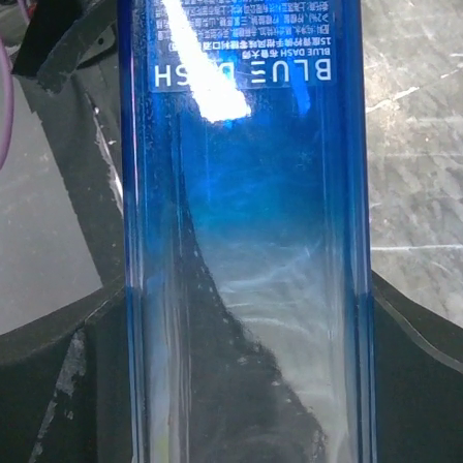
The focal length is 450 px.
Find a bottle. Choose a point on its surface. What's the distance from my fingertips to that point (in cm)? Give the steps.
Where the fingertips would meet: pixel (255, 269), depth: about 14.9 cm
Bottle: pixel (241, 44), depth: about 10.8 cm
Ahead = object depth - fingertip depth = 10.8 - 14.9 = -4.1 cm
Right of the fingertips: about -0.2 cm
Down from the fingertips: about -5.9 cm
Straight-line distance = sqrt(ahead^2 + right^2 + down^2) = sqrt((-4.1)^2 + (-0.2)^2 + (-5.9)^2) = 7.2 cm
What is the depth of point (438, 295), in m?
0.371
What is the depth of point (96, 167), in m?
0.432
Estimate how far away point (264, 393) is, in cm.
10.5
